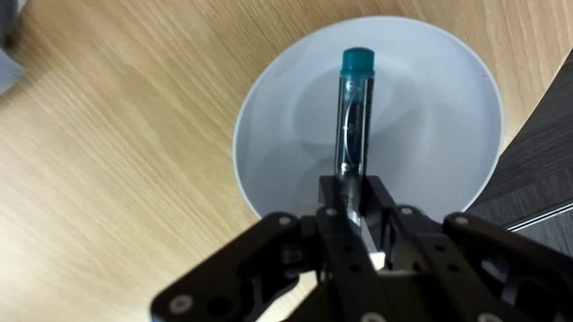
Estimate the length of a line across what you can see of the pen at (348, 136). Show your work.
Real span ~ 1.4 cm
Edge pixels: (336, 135), (367, 138)
Span in pixels = sqrt((367 - 336)**2 + (138 - 135)**2) = 31 px
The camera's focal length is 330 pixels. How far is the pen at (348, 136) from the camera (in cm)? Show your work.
Distance from the camera = focal length * real span / span in pixels = 330 * 1.4 / 31 = 14.9 cm
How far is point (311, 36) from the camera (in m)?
0.196
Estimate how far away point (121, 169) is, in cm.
28.7
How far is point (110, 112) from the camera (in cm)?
26.1
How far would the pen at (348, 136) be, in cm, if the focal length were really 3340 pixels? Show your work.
Distance from the camera = focal length * real span / span in pixels = 3340 * 1.4 / 31 = 150.8 cm
